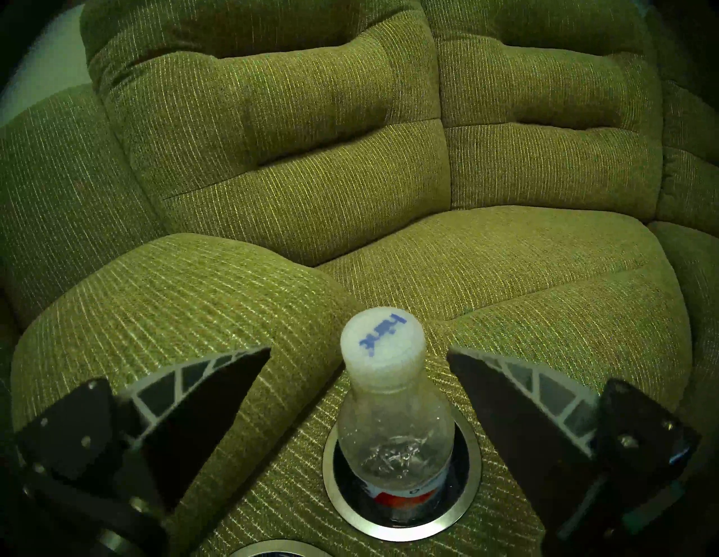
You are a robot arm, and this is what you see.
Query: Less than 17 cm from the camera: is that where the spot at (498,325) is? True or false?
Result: false
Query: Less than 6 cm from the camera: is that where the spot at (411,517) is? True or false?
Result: false
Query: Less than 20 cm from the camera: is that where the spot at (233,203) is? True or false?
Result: false
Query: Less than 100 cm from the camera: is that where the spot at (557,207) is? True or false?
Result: true
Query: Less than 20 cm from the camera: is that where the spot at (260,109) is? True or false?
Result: false
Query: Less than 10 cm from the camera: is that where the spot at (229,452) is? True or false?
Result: false
